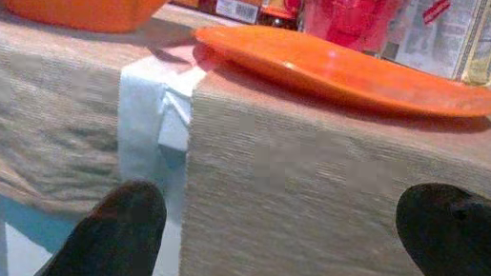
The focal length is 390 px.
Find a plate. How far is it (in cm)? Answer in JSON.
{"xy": [280, 65], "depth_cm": 18.9}
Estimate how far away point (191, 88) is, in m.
0.19
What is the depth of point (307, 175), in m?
0.20
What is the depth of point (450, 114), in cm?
20.1
